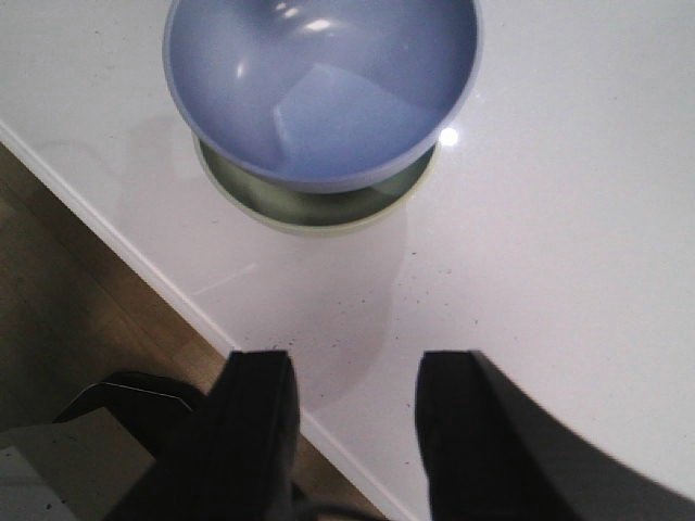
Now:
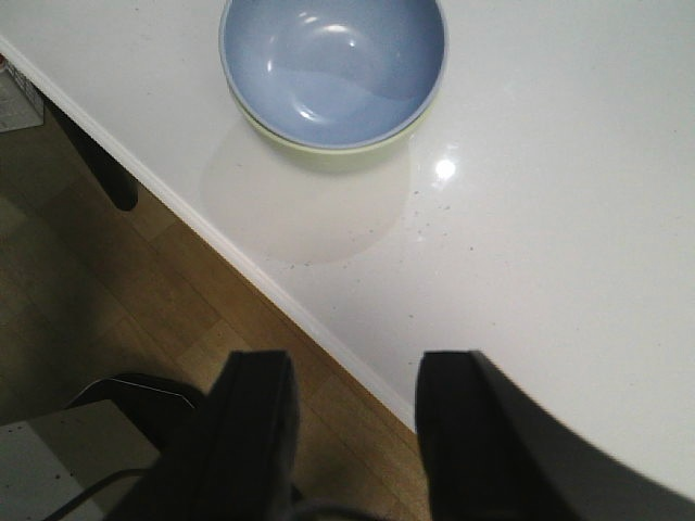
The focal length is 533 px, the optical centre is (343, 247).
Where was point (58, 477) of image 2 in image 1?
[49, 506]
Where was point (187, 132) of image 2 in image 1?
[156, 183]
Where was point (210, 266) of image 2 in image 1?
hidden
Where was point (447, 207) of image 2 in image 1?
[451, 269]
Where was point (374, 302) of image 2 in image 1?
[369, 384]
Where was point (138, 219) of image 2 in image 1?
hidden
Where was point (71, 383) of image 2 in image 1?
[66, 383]
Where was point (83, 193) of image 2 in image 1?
hidden
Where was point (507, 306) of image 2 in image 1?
hidden
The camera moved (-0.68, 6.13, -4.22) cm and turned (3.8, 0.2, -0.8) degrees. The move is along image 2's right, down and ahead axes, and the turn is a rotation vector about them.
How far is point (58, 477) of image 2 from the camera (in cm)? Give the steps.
Match in image 1: (49, 506)
Lens distortion: small
With the camera's turn undone = (49, 506) rotated by (-3.8, -0.2, 0.8) degrees = (32, 547)
Disparity in y = 547 - 477 = 70 px
Pixels from centre = 547 - 247 = 300 px
Depth = (focal length * move down - pixels from centre * move ahead) / disparity = (533 * 6.13 - 300 * (-4.22)) / 70 = (3267.29 - (-1266)) / 70 = 4533.29 / 70 = 64.8 cm
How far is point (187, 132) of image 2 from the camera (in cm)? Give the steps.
Match in image 1: (156, 183)
Lens distortion: small
With the camera's turn undone = (156, 183) rotated by (-3.8, -0.2, 0.8) degrees = (156, 216)
Disparity in y = 216 - 132 = 84 px
Pixels from centre = 216 - 247 = -31 px
Depth = (focal length * move down - pixels from centre * move ahead) / disparity = (533 * 6.13 - (-31) * (-4.22)) / 84 = (3267.29 - 130.82) / 84 = 3136.47 / 84 = 37.3 cm
